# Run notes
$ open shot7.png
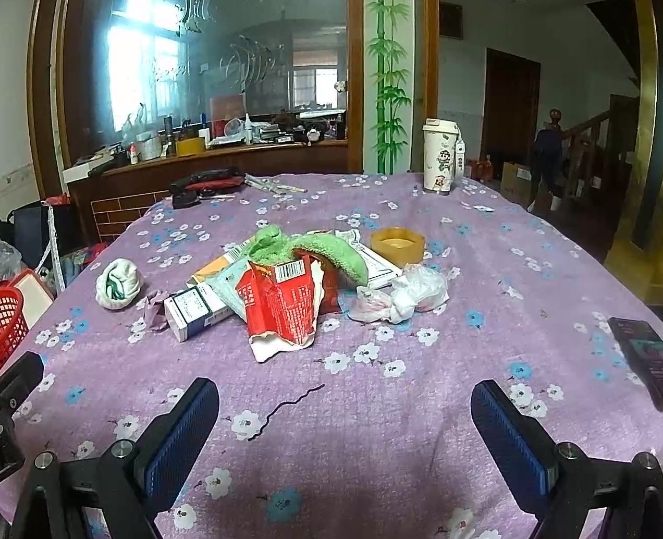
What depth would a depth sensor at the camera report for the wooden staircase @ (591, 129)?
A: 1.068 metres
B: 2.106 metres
B
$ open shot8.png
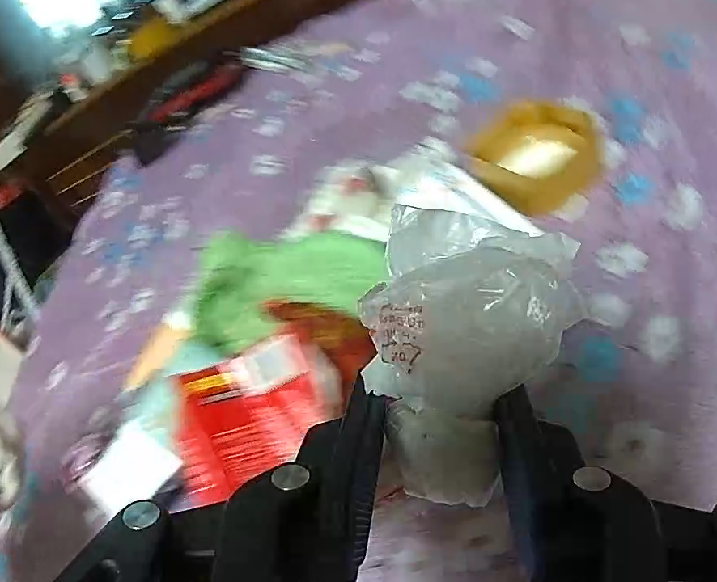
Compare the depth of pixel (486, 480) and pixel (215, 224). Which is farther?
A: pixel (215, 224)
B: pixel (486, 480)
A
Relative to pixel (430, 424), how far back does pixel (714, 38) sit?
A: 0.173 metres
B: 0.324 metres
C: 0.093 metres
A
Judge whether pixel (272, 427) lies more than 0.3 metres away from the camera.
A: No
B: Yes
A
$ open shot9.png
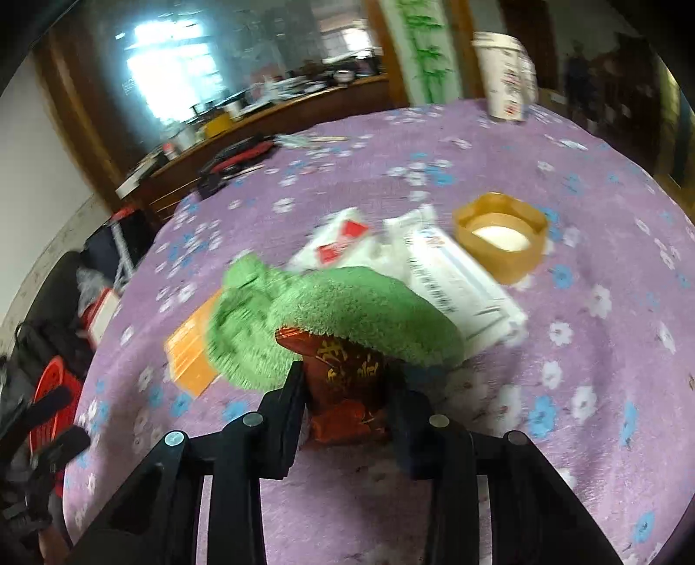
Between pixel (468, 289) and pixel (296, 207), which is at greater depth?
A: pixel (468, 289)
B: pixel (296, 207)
B
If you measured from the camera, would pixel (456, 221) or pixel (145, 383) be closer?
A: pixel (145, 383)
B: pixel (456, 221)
B
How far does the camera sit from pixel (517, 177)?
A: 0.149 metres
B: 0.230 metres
B
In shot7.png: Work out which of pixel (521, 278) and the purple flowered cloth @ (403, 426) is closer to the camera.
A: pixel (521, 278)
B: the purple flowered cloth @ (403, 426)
B
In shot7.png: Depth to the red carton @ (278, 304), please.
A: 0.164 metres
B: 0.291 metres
B
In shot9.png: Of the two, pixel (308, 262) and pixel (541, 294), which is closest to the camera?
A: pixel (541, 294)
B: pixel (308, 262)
A
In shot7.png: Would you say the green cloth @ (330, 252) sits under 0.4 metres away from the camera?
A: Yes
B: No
A
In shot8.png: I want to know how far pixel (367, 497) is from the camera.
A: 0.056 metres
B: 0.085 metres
B
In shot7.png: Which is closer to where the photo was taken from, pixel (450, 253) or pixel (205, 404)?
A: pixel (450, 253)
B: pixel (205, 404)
B
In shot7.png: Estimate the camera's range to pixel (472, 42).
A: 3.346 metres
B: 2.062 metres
A
